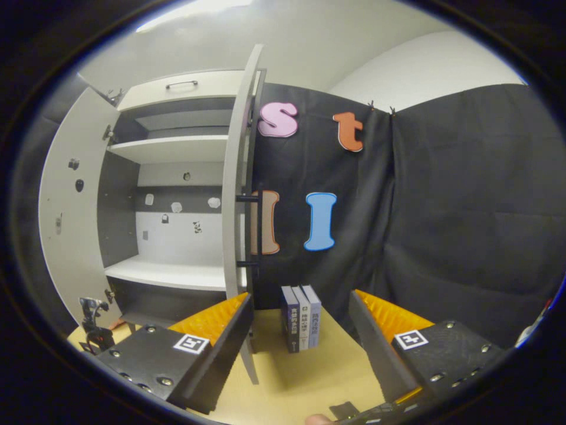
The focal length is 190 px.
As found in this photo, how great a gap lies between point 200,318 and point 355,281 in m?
0.993

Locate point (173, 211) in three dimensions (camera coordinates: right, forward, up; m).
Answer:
(-0.434, 0.660, 0.009)

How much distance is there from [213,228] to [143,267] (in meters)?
0.326

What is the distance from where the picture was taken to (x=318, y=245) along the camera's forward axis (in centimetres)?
86.9

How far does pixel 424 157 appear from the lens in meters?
0.669

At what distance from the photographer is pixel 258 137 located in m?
0.792

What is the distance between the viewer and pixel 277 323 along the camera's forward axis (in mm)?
754

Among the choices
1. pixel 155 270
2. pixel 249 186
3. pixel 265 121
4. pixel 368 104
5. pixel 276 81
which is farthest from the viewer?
pixel 276 81

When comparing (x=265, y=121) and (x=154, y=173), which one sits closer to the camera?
(x=154, y=173)

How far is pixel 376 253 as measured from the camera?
0.899 metres

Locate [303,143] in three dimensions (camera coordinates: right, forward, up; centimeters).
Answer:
(9.0, 82.8, 36.7)

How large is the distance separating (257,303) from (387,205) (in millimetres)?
871

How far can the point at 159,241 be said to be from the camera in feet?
2.139

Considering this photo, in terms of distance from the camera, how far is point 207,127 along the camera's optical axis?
0.688 metres

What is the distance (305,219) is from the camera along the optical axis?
854 millimetres

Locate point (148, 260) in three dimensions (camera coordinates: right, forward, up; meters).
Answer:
(-0.546, 0.601, -0.211)

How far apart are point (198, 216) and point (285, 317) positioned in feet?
1.738

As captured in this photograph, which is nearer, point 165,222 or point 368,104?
point 165,222

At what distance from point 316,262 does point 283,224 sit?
281 millimetres

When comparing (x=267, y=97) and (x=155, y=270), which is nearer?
(x=155, y=270)

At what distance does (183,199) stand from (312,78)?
257.6cm

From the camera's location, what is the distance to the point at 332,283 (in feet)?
2.944

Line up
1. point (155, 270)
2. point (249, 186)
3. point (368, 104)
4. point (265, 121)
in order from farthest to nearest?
point (368, 104) → point (265, 121) → point (155, 270) → point (249, 186)
